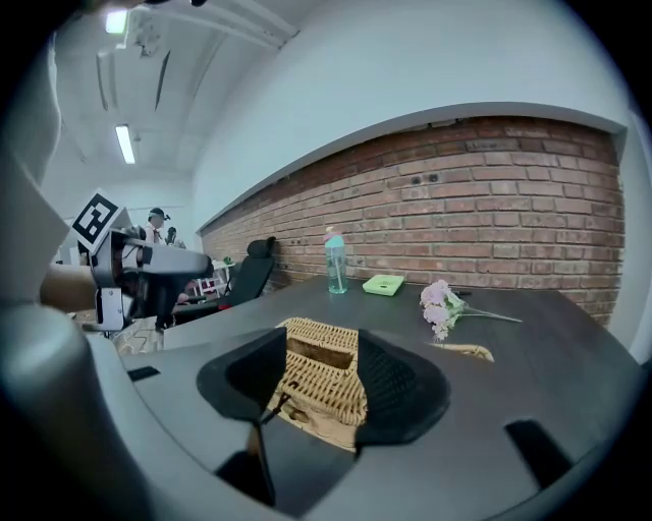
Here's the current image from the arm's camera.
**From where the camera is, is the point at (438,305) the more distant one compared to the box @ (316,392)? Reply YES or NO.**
YES

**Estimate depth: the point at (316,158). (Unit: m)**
0.756 m.

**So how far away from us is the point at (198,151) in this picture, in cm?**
Looks like 240.6 cm.

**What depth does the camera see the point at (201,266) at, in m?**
That's 0.151 m.

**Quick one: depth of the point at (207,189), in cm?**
196.8 cm or so.

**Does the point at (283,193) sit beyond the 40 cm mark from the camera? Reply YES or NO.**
YES

